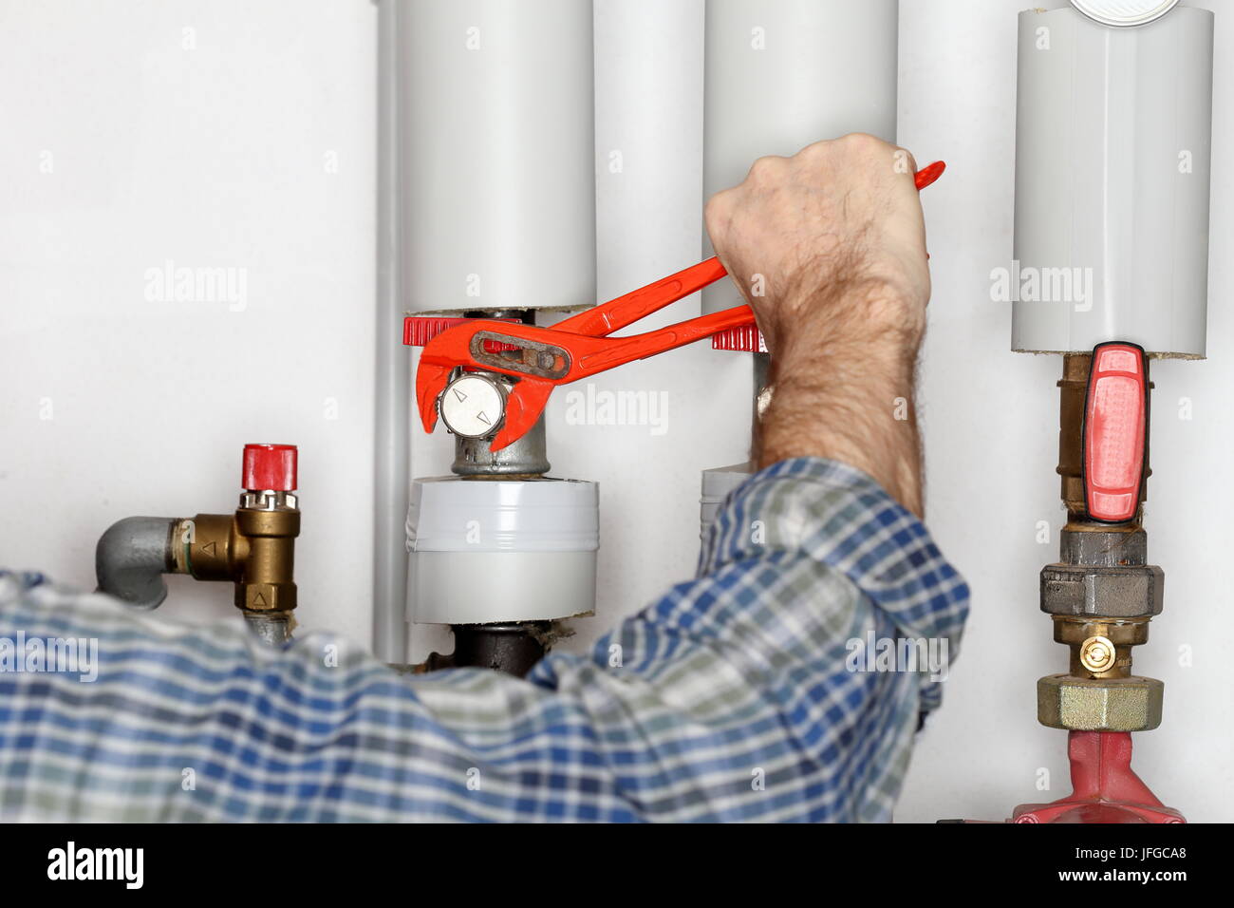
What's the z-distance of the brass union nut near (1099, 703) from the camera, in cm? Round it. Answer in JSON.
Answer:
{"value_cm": 95}
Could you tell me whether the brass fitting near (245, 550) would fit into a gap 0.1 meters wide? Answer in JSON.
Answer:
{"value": true}
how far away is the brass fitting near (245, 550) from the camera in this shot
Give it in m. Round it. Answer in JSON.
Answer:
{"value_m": 1.01}
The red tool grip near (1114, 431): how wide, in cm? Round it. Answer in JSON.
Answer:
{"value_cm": 3}
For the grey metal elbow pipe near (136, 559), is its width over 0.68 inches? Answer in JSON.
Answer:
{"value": true}
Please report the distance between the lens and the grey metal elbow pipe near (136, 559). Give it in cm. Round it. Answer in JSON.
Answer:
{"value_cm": 103}
